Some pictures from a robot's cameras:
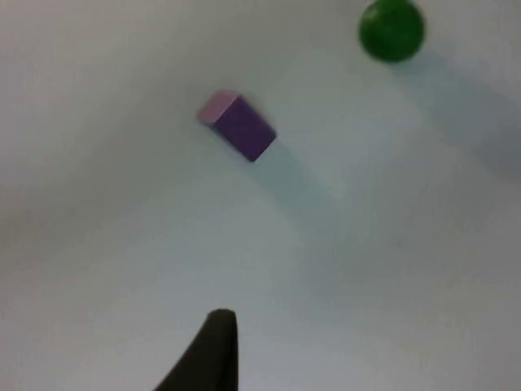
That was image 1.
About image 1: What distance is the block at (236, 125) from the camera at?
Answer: about 35.9 centimetres
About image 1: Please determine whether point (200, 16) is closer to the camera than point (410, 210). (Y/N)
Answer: N
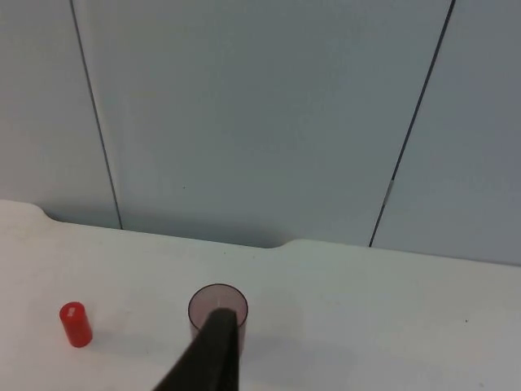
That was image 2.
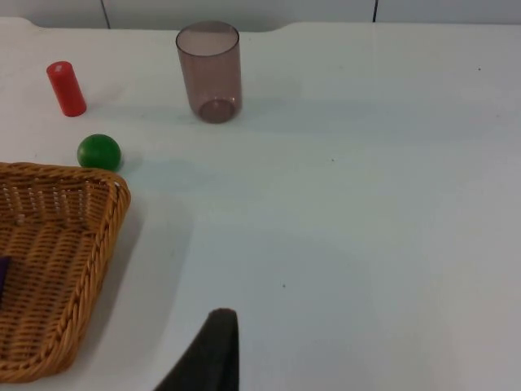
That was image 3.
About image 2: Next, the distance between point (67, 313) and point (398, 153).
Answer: about 46.1 centimetres
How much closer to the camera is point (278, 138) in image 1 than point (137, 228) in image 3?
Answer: 12.6 centimetres
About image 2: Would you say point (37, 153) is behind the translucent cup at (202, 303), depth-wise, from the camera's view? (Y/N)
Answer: Y
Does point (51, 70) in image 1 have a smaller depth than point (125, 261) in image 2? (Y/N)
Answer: Y
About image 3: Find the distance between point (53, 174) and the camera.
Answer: about 45.4 centimetres
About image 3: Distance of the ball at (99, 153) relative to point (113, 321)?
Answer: about 18.8 centimetres
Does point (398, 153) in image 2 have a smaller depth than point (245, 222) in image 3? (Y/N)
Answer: N
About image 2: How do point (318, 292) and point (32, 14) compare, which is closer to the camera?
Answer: point (32, 14)
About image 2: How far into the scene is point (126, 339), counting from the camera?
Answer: about 65.4 centimetres
